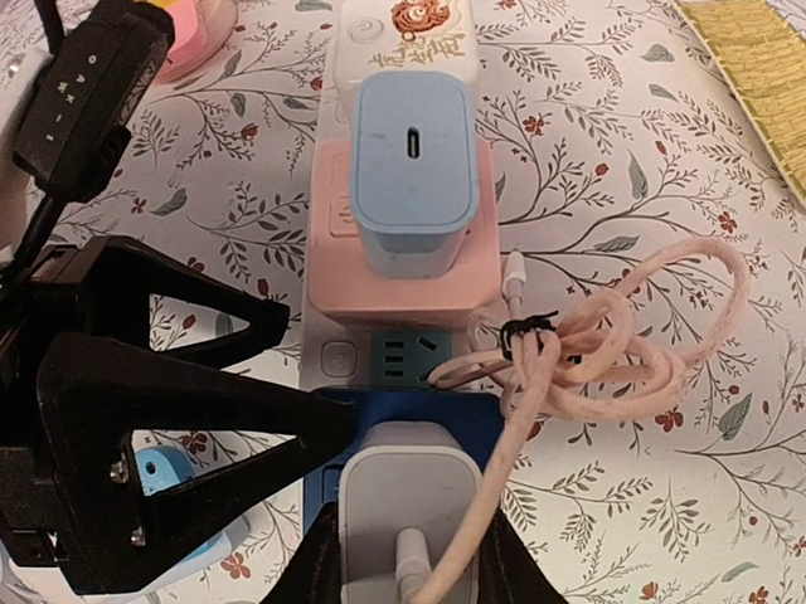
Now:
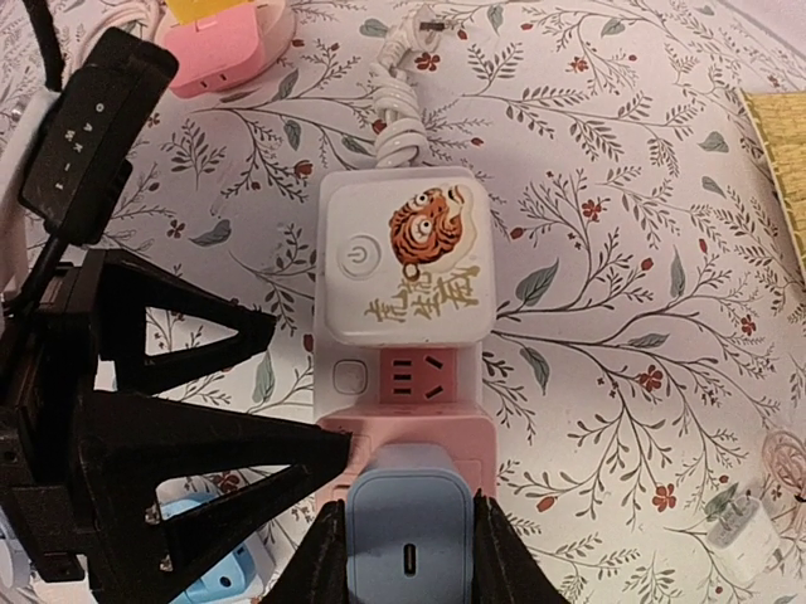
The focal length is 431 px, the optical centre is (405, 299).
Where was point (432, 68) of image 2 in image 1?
hidden
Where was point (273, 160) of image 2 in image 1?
[222, 129]
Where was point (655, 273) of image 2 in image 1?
[612, 177]
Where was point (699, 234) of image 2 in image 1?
[655, 137]
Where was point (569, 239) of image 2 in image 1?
[514, 154]
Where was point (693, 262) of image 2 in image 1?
[652, 163]
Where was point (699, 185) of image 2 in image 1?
[647, 92]
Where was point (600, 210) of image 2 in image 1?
[542, 124]
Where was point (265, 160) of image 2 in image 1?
[214, 130]
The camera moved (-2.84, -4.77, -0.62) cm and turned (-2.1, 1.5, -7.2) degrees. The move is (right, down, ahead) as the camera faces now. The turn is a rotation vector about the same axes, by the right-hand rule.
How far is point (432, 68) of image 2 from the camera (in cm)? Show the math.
In image 1: hidden, so can't triangulate
Depth ≈ 25.3 cm
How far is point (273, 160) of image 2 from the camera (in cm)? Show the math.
In image 1: (222, 129)
Lens distortion: too large to triangulate
Depth ≈ 24.3 cm
